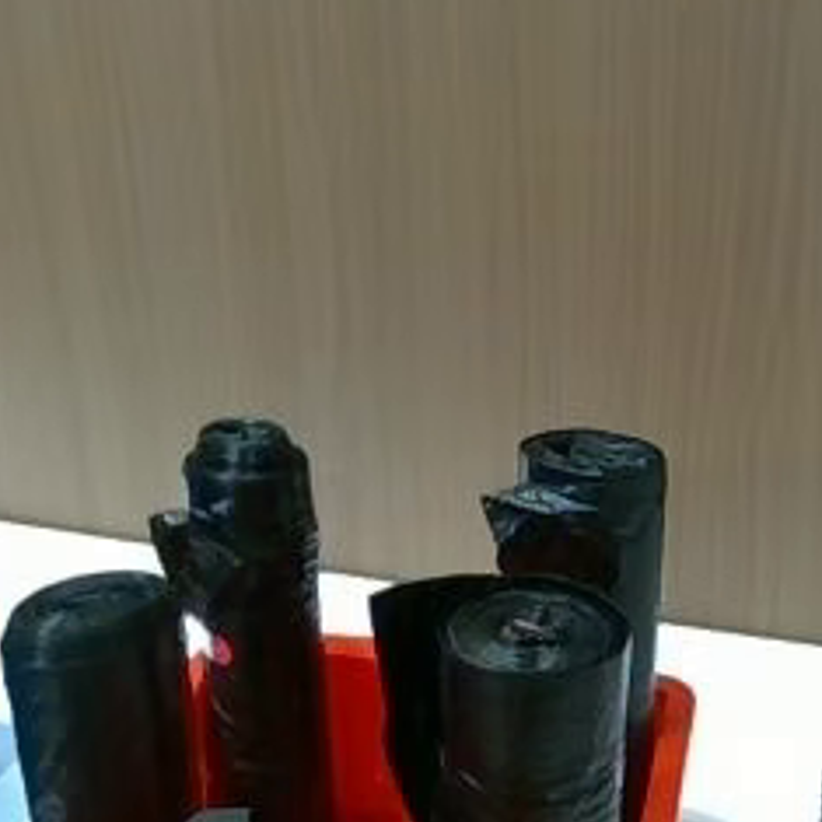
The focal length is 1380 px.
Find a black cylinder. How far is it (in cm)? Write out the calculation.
Position in the image: (89, 648)
Endpoints: (25, 782), (188, 765)
Span in pixels = sqrt((188 - 25)**2 + (782 - 765)**2) = 164 px
Physical span ~ 4.0 cm
Depth = focal length * physical span / span in pixels = 1380 * 4.0 / 164 = 33.7 cm
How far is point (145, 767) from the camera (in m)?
0.346
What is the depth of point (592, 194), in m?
0.593
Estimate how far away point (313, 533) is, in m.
0.452
